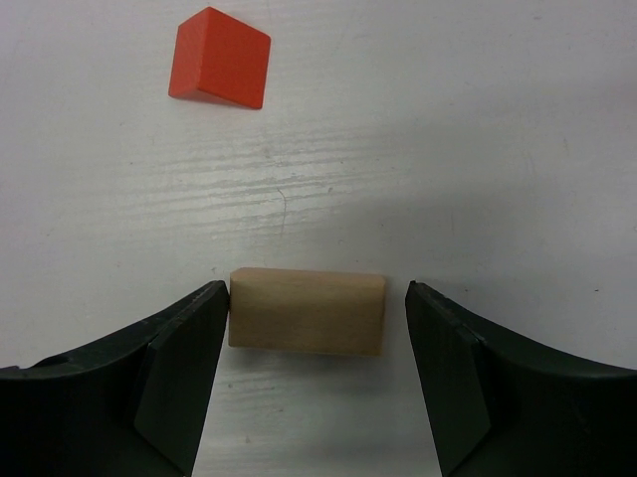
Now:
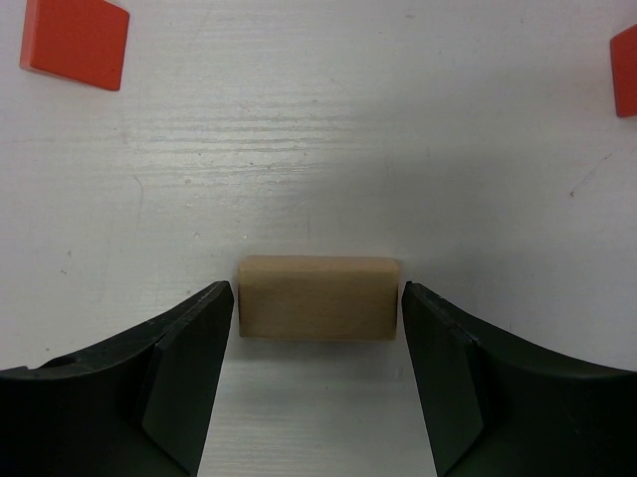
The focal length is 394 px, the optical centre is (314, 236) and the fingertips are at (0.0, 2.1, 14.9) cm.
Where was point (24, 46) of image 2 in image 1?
[174, 75]
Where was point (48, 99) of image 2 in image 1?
[193, 122]
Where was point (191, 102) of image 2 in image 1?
[331, 114]
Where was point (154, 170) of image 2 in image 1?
[297, 181]
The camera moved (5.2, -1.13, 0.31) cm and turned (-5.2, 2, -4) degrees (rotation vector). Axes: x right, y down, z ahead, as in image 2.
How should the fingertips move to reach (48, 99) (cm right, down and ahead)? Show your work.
Match in image 1: (193, 122)
Lens distortion: small
Without the rotation = (193, 122) rotated by (5.2, -2, 4) degrees = (184, 71)
Parallax in x = 184 − 48 = 136 px
Pixels from centre = 184 − 314 = -130 px
Depth = (focal length × move right − pixels from centre × move ahead) ÷ parallax = (394 × 5.2 − (-130) × 0.31) ÷ 136 = (2048.8 − (-40.3)) ÷ 136 = 2089.1 ÷ 136 = 15.4 cm
Right of the camera ≈ -10.6 cm
Down from the camera ≈ -5.5 cm
Offset = (right, down, depth) − fingertips = (-10.6, -5.5, 15.4) − (0.0, 2.1, 14.9) = (-10.6, -7.6, 0.5) cm
Between the fingers? no
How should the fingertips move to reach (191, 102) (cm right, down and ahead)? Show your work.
Match in image 1: (331, 114)
Lens distortion: small
Without the rotation = (331, 114) rotated by (5.2, -2, 4) degrees = (328, 75)
Parallax in x = 328 − 191 = 137 px
Pixels from centre = 328 − 314 = 14 px
Depth = (focal length × move right − pixels from centre × move ahead) ÷ parallax = (394 × 5.2 − 14 × 0.31) ÷ 137 = (2048.8 − 4.34) ÷ 137 = 2044.46 ÷ 137 = 14.9 cm
Right of the camera = (x − centre x) × depth ÷ focal length = (191 − 314) × 14.9 ÷ 394 = -4.7 cm
Down from the camera = (y − centre y) × depth ÷ focal length = (102 − 236) × 14.9 ÷ 394 = -5.1 cm
Offset = (right, down, depth) − fingertips = (-4.7, -5.1, 14.9) − (0.0, 2.1, 14.9) = (-4.7, -7.2, 0.0) cm
Between the fingers? no
